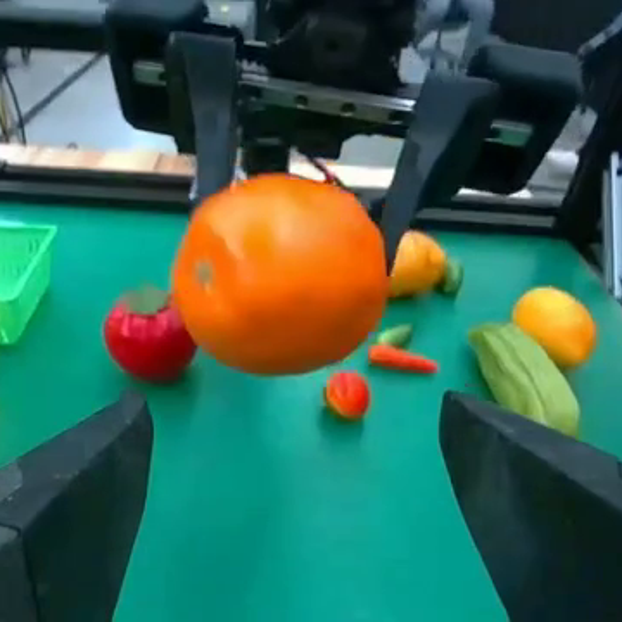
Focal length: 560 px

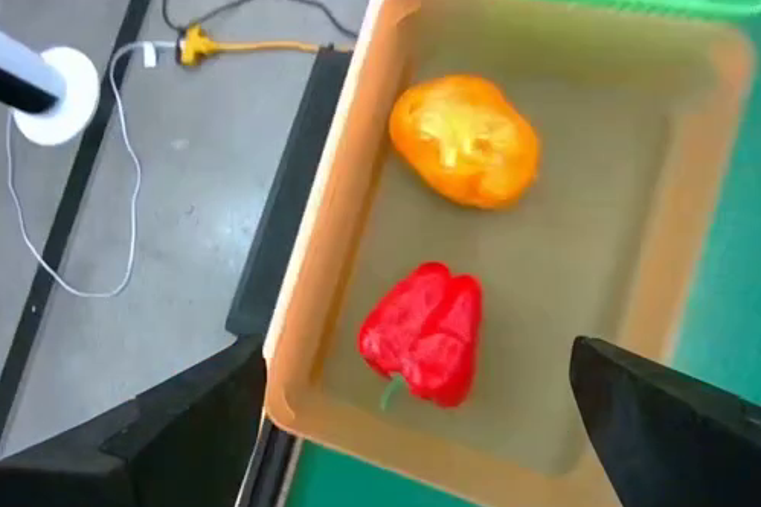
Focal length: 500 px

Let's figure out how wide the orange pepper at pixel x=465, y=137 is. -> 8.6 centimetres
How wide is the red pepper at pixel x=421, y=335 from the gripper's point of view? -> 5.7 centimetres
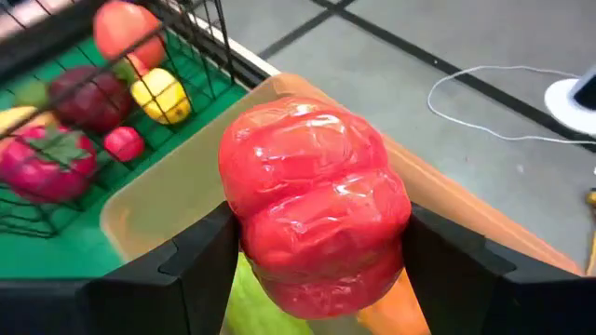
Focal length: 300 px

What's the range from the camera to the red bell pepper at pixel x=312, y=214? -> 8.2 centimetres
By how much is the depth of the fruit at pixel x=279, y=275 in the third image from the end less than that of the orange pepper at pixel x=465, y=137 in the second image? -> 9.9 centimetres
